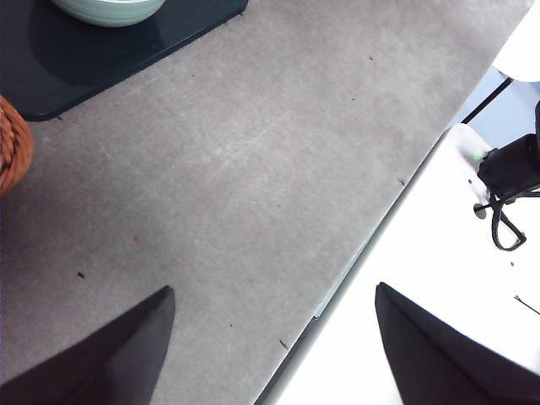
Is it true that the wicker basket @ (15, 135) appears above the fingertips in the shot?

Yes.

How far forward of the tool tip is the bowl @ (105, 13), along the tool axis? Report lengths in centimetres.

It's 21.6 cm.

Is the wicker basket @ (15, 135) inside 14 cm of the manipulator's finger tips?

no

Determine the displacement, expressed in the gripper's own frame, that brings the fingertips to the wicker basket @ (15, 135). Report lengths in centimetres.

Move 14.8 cm left, 3.1 cm up and 11.2 cm forward.

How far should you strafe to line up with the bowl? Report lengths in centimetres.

Something like 12.9 cm left.

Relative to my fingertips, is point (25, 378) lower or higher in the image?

In the image, point (25, 378) appears lower than the fingertips.

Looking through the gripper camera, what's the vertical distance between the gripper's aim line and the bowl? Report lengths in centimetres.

You need 10.3 cm up.

